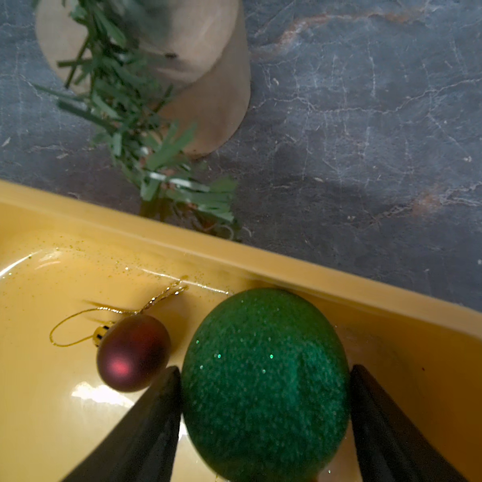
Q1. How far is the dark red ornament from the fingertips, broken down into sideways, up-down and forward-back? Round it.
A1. left by 0.05 metres; up by 0.00 metres; forward by 0.01 metres

